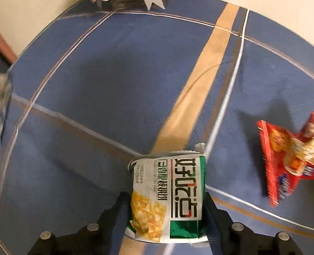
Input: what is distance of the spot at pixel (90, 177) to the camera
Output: Looks like 13.5 cm.
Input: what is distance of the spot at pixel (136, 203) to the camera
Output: Looks like 9.9 cm.
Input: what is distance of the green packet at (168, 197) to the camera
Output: Looks like 9.7 cm.
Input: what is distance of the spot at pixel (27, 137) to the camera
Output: Looks like 16.1 cm.
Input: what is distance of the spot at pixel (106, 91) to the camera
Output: Looks like 17.2 cm.
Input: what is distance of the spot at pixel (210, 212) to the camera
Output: Looks like 8.2 cm.
